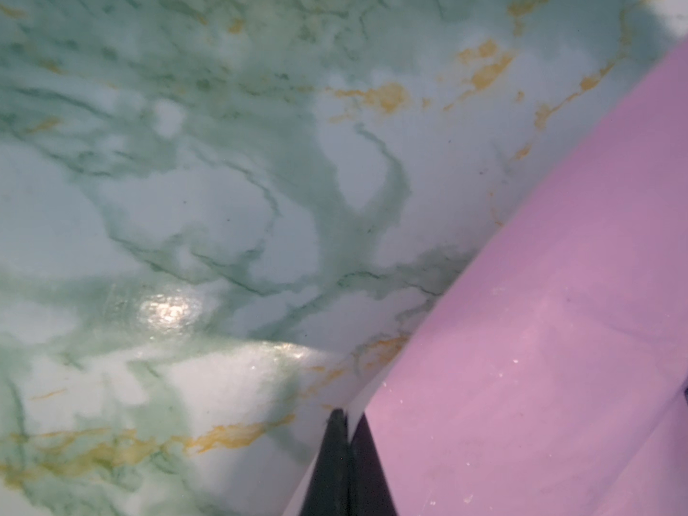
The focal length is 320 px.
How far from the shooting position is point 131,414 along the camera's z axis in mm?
108

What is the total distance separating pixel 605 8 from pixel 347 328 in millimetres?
123

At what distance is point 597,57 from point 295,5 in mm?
95

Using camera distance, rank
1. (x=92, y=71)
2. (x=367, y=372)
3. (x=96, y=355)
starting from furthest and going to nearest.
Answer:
(x=367, y=372), (x=96, y=355), (x=92, y=71)

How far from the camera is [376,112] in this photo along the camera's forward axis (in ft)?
0.296

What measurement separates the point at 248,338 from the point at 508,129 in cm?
10.4

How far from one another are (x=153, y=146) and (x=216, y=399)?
0.258 ft

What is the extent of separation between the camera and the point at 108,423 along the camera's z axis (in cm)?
10.7

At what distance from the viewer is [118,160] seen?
0.267 feet

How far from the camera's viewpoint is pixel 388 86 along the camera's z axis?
8.8cm

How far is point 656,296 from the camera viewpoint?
0.134 metres

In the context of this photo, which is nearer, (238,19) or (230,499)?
(238,19)

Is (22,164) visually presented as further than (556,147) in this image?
No

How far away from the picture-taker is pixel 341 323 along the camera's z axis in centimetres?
11.2

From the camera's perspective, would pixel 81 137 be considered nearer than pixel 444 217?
Yes

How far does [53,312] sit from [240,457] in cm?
7.7

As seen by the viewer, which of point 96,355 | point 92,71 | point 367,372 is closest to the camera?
point 92,71

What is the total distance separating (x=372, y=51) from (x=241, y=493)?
15.2cm

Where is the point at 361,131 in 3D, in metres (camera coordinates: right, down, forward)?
(0.005, -0.034, 0.091)

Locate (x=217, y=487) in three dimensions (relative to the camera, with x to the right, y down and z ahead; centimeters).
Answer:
(-4.8, 8.1, 12.6)

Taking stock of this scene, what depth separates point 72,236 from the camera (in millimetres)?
85

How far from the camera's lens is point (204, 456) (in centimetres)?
12.0

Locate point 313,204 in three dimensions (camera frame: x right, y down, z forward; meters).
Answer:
(-0.009, -0.015, 0.096)
